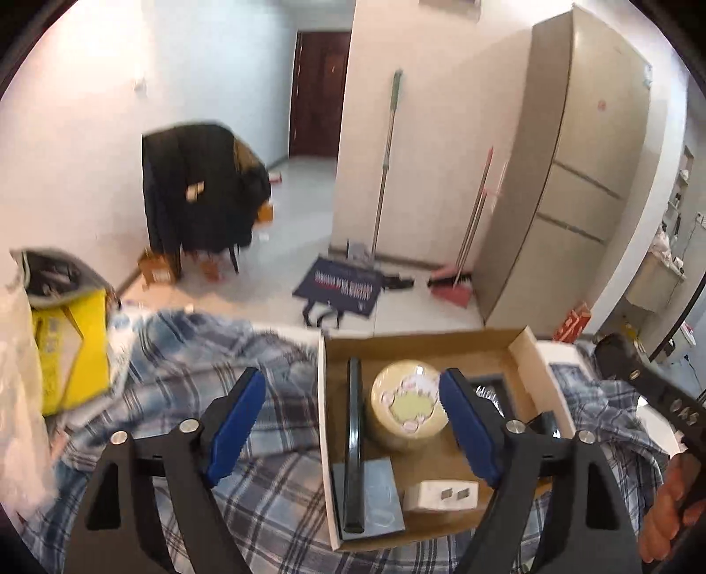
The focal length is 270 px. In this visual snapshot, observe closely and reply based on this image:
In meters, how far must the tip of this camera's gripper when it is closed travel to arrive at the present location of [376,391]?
0.085

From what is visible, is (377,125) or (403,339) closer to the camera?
(403,339)

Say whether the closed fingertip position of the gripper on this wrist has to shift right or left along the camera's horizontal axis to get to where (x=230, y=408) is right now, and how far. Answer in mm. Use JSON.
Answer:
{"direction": "left", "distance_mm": 41}

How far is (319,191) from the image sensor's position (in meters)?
2.700

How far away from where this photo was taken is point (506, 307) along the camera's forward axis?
4.134 feet

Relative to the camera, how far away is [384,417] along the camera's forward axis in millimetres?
187

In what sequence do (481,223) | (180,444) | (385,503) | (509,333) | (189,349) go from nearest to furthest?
(180,444), (385,503), (189,349), (509,333), (481,223)

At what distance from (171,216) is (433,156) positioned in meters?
1.373

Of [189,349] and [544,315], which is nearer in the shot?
[189,349]

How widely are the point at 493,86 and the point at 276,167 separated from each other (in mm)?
3067

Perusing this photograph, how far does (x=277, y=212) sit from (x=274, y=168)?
1.520 m

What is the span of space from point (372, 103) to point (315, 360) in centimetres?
139.0

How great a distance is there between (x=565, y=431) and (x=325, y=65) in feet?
14.306

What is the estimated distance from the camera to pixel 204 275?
4.903 feet

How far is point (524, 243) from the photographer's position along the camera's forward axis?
3.359 feet

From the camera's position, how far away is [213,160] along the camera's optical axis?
3.206 feet

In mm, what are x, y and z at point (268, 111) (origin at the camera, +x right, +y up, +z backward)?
(-1059, 2333, -2696)

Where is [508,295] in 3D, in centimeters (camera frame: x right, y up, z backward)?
(78.8, 1.5, -121.1)

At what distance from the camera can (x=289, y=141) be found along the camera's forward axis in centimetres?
364.6

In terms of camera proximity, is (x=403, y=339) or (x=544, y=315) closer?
(x=403, y=339)

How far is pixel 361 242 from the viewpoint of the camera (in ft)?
5.500

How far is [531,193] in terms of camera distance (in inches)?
37.90

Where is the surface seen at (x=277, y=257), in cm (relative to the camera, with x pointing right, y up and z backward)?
(-48.7, 26.4, -171.1)

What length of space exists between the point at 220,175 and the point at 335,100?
3142 mm

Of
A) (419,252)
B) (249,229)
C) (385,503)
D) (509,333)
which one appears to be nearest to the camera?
(385,503)

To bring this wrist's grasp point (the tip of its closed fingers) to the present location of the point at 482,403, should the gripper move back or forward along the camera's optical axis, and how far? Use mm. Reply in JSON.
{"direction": "back", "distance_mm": 48}

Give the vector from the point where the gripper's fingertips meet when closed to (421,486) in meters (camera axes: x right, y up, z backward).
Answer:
(0.047, -0.094, -0.018)
